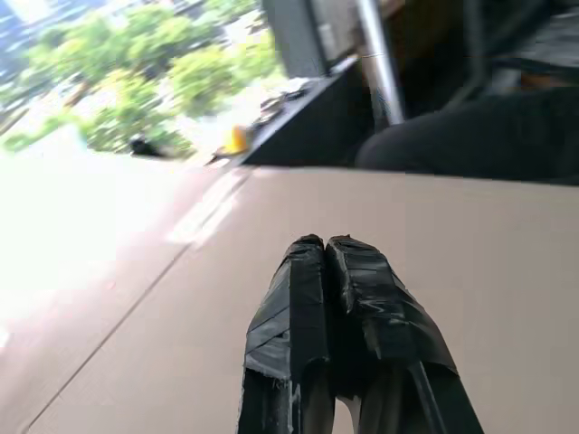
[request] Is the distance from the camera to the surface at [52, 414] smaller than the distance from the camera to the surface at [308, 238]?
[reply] No
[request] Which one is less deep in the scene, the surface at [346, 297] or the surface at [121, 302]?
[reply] The surface at [346, 297]
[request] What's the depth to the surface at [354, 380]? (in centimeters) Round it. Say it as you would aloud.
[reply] Six centimetres
